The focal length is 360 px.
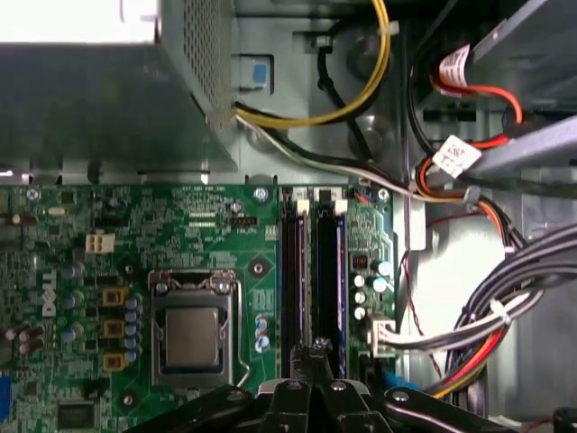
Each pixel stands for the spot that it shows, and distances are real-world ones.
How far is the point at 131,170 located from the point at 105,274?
2.48 inches

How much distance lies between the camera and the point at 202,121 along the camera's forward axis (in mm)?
121

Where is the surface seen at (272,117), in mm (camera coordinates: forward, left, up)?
(193, 8, 56)

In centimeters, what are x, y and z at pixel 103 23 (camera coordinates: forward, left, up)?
(7.0, 3.6, 3.9)

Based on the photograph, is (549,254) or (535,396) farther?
(535,396)

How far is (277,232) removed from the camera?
0.693 ft

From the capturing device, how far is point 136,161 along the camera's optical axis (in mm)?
187

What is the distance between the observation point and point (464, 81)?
0.517ft

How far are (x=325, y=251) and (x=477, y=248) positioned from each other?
105mm

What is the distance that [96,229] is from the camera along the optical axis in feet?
0.680

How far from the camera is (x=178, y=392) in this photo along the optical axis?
0.205 metres

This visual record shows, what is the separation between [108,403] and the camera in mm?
204

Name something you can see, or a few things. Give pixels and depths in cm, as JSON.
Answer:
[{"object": "green motherboard", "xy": [207, 240], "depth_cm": 21.0}, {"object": "processor socket", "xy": [193, 335], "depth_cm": 20.1}]

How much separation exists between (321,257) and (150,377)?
4.76 inches

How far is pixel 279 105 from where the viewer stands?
0.737 feet

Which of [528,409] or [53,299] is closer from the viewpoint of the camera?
[53,299]

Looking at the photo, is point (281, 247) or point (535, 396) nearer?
point (281, 247)

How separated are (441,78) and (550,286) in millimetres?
105
